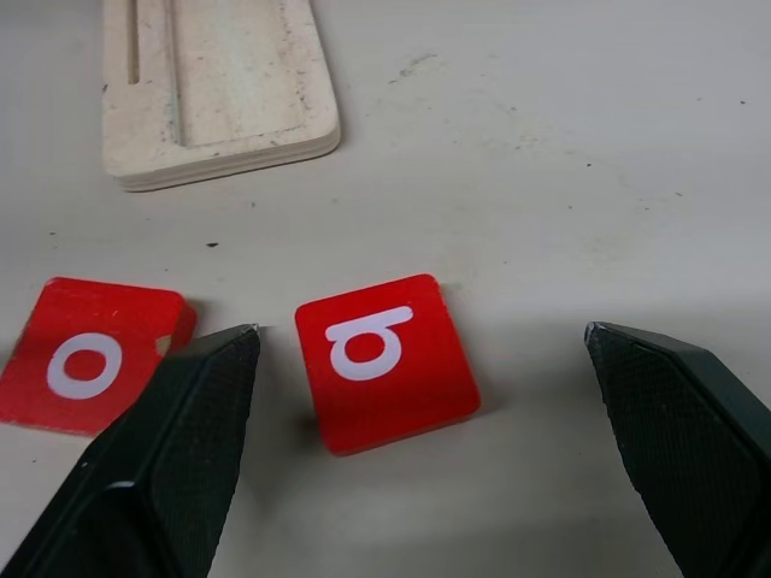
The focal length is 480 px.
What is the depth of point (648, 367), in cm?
7.8
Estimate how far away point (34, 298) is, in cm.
11.0
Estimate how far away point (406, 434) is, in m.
0.090
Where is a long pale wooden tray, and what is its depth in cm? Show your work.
Pixel: (218, 84)
Endpoints: (104, 95), (333, 95)
Apparent span = 333 - 104 = 229 px
True span ≈ 6.1 cm
Distance from the camera = focal length · true span / apparent span = 480 · 6.1 / 229 = 12.8 cm
